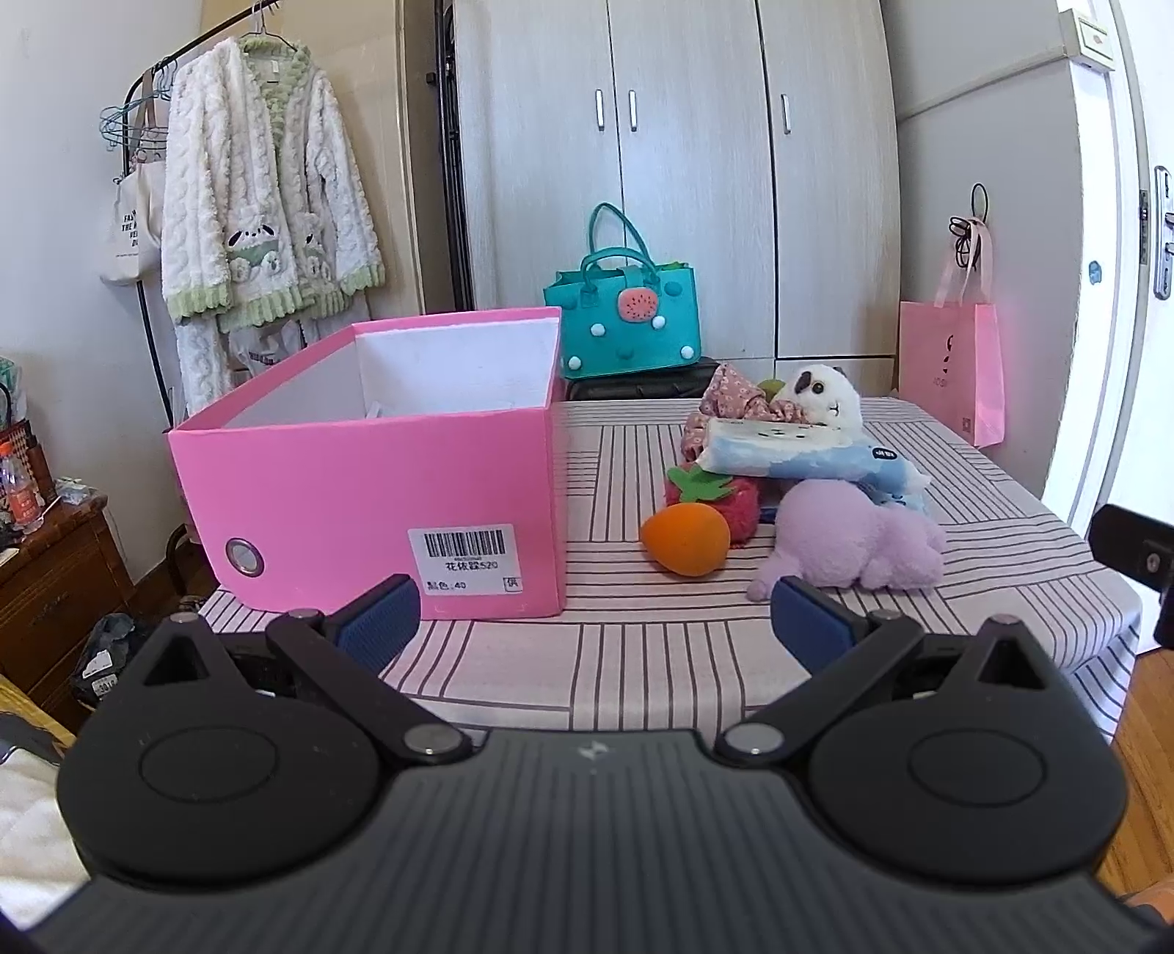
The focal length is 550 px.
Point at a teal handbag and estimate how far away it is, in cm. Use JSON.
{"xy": [629, 319], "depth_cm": 103.8}
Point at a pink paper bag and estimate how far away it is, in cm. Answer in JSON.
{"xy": [947, 352], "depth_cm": 89.9}
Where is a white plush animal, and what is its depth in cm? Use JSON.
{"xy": [825, 395], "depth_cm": 38.2}
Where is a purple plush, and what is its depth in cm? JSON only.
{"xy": [833, 538], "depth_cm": 26.4}
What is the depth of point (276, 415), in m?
0.339
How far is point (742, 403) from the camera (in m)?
0.419
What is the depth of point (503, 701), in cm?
21.1
